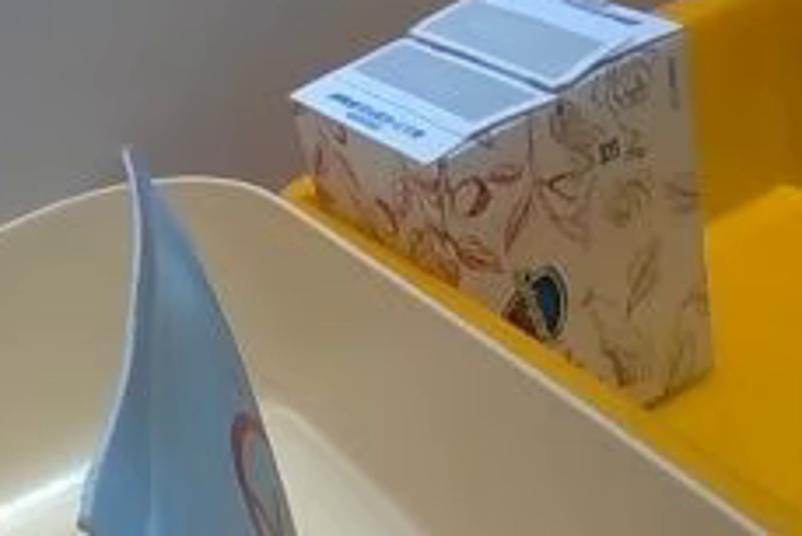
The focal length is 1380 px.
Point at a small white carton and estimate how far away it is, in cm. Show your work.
Location: (506, 145)
Edge pixels: (465, 290), (634, 11)
Size in the image = sqrt((634 - 465)**2 + (290 - 11)**2) = 326 px
Physical size ~ 7.4 cm
Depth = focal length * physical size / size in the image = 1380 * 7.4 / 326 = 31.3 cm
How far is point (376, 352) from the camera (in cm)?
32.4
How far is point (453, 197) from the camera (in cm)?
29.7
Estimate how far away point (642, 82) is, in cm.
30.6
